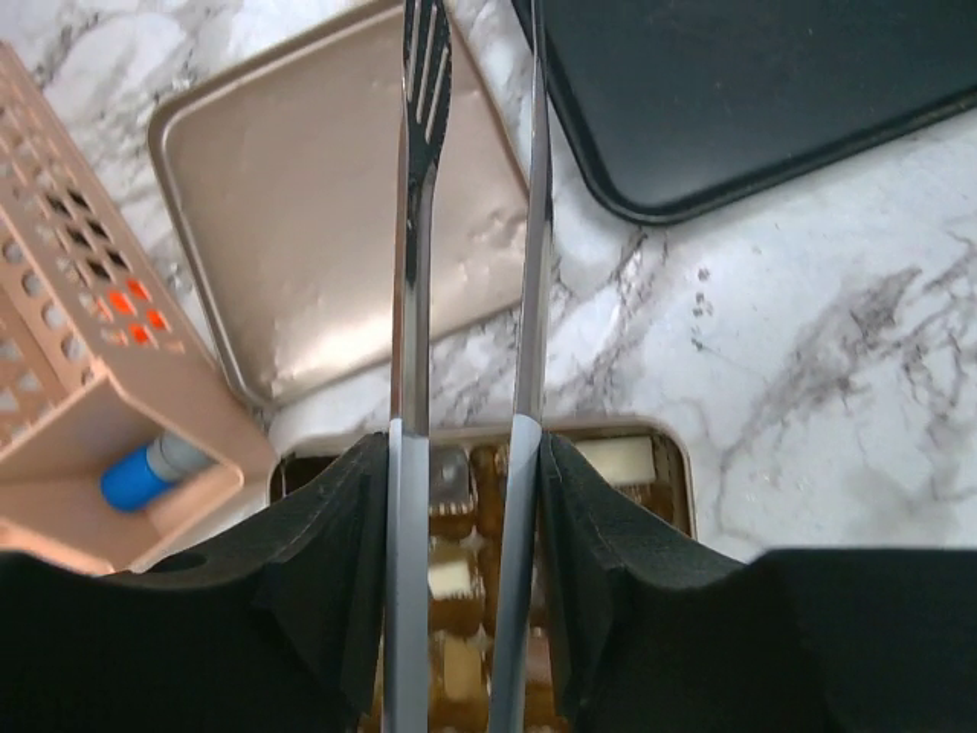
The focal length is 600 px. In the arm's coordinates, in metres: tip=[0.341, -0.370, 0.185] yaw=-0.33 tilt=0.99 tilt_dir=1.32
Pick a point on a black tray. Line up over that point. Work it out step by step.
Black tray: at (693, 106)
Going straight down, the gripper lands at: (510, 445)
Gap right in the image ≈ 0.093 m
Gap up in the image ≈ 0.172 m
Image right, in the arm's axes = (cos(yaw), sin(yaw)) = (cos(-0.33), sin(-0.33)) = (0.946, -0.324)
Image up, in the arm's axes = (-sin(yaw), cos(yaw)) = (0.324, 0.946)
Move = gap right × image right + gap up × image up = 0.093 × (0.946, -0.324) + 0.172 × (0.324, 0.946) = (0.144, 0.133) m
New position = tip + move = (0.341, -0.370) + (0.144, 0.133) = (0.485, -0.237) m
Length of the move = √(0.144² + 0.133²) = 0.196 m
Already lined up (within 0.02 m)? 0.196 ≥ 0.02, so no
